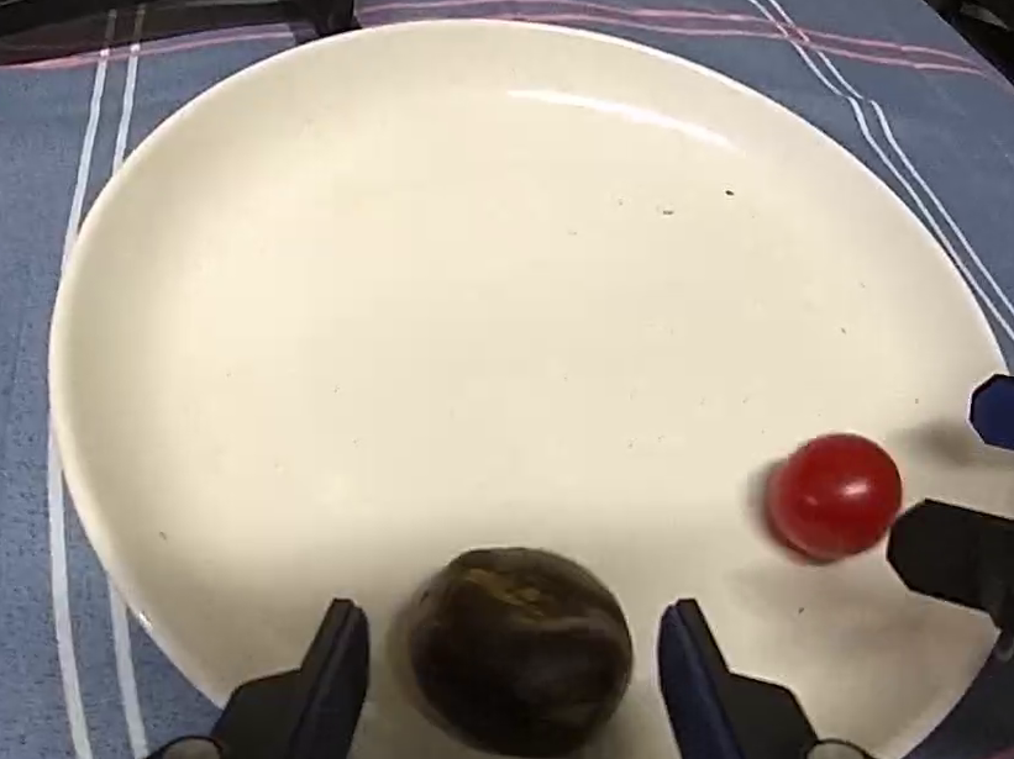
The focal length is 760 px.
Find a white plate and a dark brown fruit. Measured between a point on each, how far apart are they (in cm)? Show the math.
White plate: at (424, 293), depth ~ 20.4 cm
Dark brown fruit: at (520, 649), depth ~ 12.8 cm
Offset in the image plane ~ 7.9 cm
Depth offset = 20.4 - 12.8 = 7.6 cm
Straight-line distance = sqrt(offset in the image plane**2 + depth offset**2) = sqrt(7.9**2 + 7.6**2) = 11.0 cm
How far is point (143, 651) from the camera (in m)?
0.142
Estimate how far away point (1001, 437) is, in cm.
16.3
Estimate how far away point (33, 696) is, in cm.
13.0
